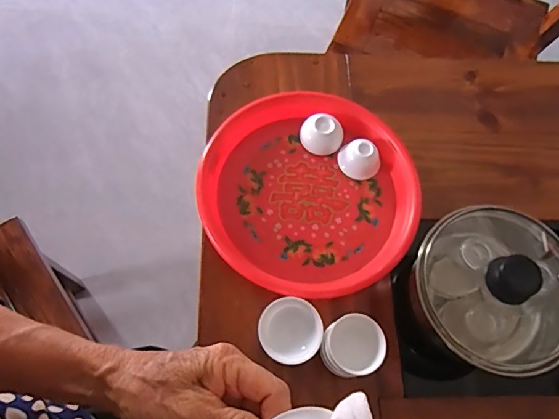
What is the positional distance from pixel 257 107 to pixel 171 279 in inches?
29.11

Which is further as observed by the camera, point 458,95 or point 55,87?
point 55,87

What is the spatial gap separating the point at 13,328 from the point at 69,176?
1120mm

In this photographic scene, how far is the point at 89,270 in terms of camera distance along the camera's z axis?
1.212 metres

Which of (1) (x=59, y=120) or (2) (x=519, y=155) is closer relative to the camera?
(2) (x=519, y=155)

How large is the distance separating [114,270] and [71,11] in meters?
0.936

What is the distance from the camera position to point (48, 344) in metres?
0.298

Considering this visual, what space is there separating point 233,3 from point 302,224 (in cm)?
136.9

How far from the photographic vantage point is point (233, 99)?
0.615 meters

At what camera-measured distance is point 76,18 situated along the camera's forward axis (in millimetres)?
1546

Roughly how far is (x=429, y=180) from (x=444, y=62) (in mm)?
190

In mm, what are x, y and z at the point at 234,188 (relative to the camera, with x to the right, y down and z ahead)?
(-54, -25, 552)

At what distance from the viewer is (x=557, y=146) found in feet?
2.000

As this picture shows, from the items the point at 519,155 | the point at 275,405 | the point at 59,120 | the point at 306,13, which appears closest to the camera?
the point at 275,405

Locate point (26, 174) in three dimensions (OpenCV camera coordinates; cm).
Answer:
(-73.1, -10.2, 132.1)

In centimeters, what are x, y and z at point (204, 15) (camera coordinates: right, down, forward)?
(-26.6, -69.0, 163.5)

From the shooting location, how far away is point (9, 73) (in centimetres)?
147.0

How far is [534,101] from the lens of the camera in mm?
635

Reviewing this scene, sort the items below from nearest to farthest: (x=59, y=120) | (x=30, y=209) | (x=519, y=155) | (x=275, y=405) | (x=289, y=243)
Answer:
(x=275, y=405) < (x=289, y=243) < (x=519, y=155) < (x=30, y=209) < (x=59, y=120)

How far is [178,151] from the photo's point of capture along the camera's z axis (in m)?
1.321

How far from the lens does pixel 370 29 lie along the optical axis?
3.640ft

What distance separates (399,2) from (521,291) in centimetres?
95.8
